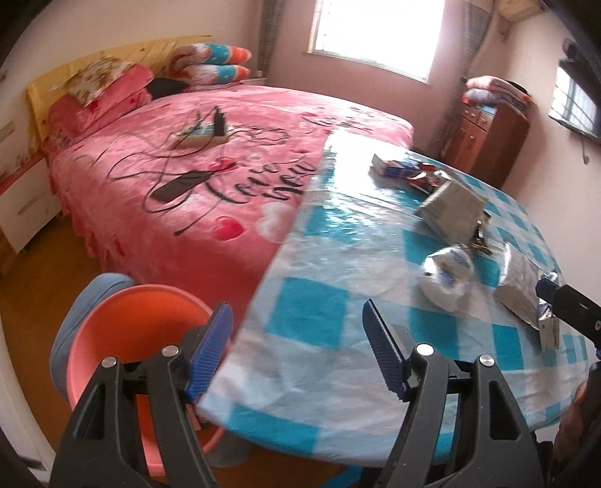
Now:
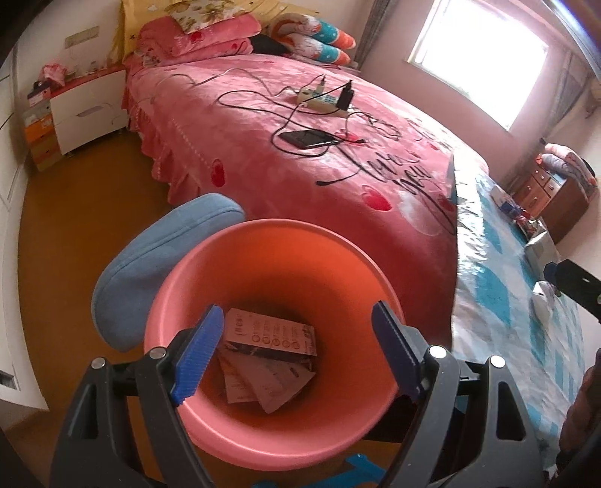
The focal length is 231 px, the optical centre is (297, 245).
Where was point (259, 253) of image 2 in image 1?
[129, 316]
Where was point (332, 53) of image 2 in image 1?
[229, 72]
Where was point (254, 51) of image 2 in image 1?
[153, 98]
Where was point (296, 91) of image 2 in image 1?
[178, 134]
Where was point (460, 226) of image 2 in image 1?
[289, 232]
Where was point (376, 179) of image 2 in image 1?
[236, 203]
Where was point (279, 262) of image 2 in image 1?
[150, 318]
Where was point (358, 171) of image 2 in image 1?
[217, 203]
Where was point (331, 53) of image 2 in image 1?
[229, 71]
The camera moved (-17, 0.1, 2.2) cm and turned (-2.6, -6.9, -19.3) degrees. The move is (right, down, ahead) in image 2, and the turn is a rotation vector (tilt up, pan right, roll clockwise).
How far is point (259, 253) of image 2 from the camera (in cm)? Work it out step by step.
In image 1: (129, 316)
Lens distortion: too large to triangulate
Depth ~ 24.2 cm
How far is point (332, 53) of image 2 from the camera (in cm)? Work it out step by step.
In image 1: (229, 72)
Lens distortion: too large to triangulate
Depth ~ 146.8 cm
